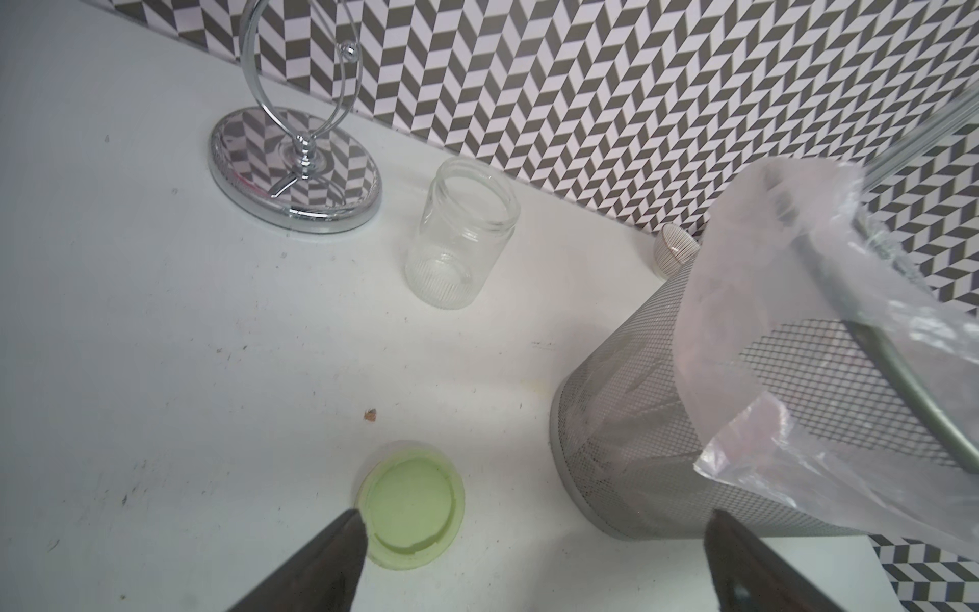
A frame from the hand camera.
how far forward along the gripper's axis is the pale green lid @ (x=411, y=505) relative to the finger tips
Answer:
~11.6 cm.
Where's the pale green lid @ (x=411, y=505) relative to the claw, left or right?
Answer:
Left.
